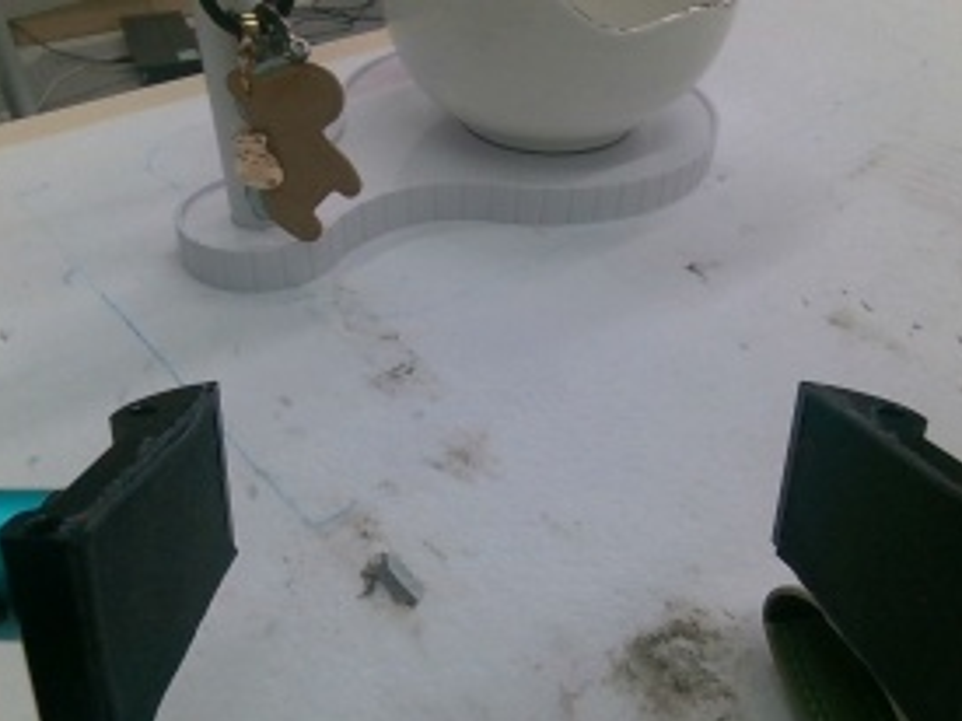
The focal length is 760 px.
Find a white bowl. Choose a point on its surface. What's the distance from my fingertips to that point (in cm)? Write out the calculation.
Where the fingertips would meet: pixel (506, 462), depth: about 11.2 cm
White bowl: pixel (554, 71), depth: about 25.8 cm
Ahead = object depth - fingertip depth = 25.8 - 11.2 = 14.6 cm
Right of the fingertips: about 3.1 cm
Down from the fingertips: about -12.5 cm
Distance = sqrt(ahead^2 + right^2 + down^2) = sqrt(14.6^2 + 3.1^2 + (-12.5)^2) = 19.5 cm
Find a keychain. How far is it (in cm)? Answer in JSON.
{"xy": [285, 89], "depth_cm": 21.5}
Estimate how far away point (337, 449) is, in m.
0.203
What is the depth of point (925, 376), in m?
0.234
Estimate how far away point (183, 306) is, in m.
0.248
